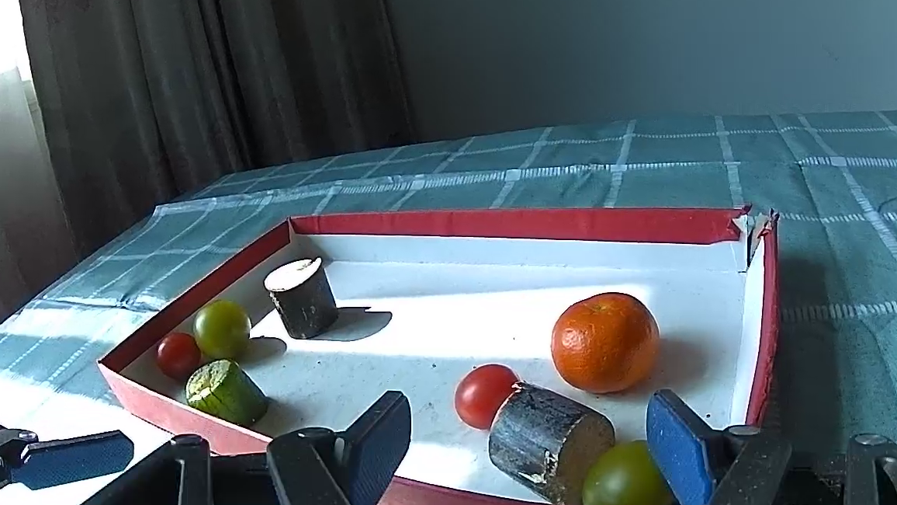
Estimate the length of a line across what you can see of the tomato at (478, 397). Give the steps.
True size ≈ 2.7 cm
Edges: (464, 422), (498, 364)
Apparent size = sqrt((498 - 464)^2 + (422 - 364)^2) = 67 px
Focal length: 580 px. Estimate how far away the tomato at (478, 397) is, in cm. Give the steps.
Depth = focal length * true size / apparent size = 580 * 2.7 / 67 = 23.4 cm
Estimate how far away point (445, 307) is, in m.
0.316
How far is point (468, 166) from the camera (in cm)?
55.4
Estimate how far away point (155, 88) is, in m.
0.819
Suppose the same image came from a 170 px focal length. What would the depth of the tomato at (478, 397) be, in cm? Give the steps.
Depth = focal length * true size / apparent size = 170 * 2.7 / 67 = 6.9 cm
